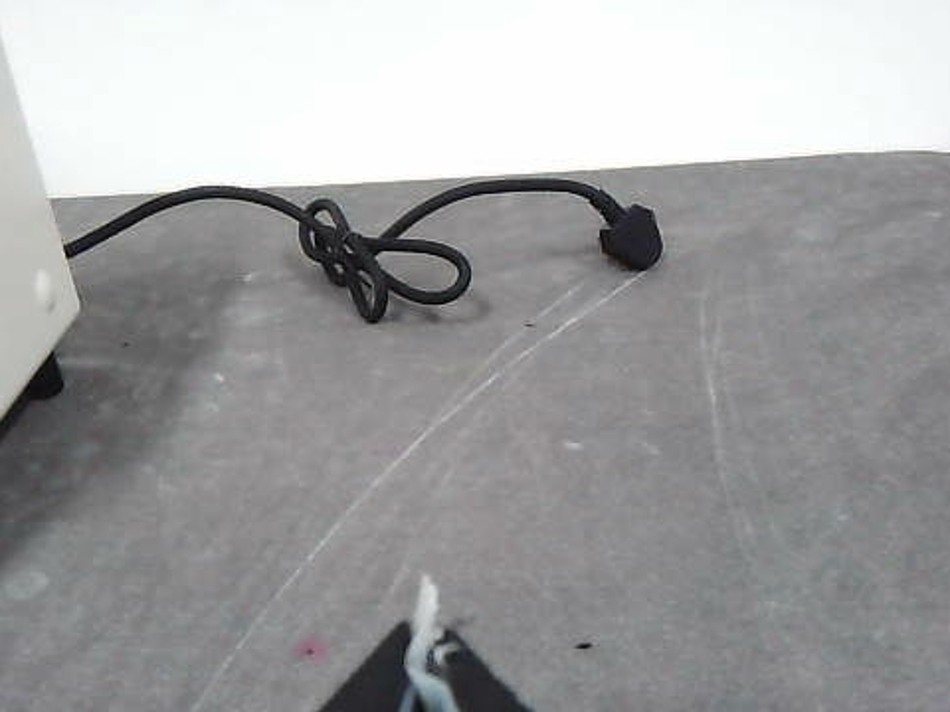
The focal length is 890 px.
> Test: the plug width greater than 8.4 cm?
no
